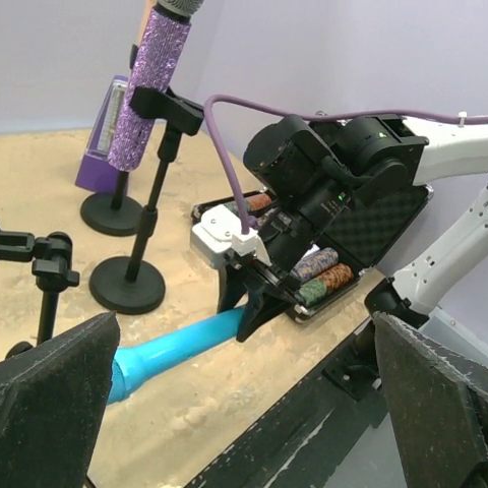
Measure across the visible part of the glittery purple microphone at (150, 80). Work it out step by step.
Real span ≈ 3.9 cm
Edges: (131, 73), (167, 87)
Span in the image = √((167 - 131)² + (87 - 73)²) = 39 px
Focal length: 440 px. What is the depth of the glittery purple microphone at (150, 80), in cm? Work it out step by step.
Distance from the camera = focal length × real span / span in the image = 440 × 3.9 / 39 = 44.0 cm
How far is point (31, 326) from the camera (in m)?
0.545
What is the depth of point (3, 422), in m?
0.081
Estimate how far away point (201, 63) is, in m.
1.126
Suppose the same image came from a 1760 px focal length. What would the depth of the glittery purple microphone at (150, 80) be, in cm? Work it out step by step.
Distance from the camera = focal length × real span / span in the image = 1760 × 3.9 / 39 = 176.0 cm
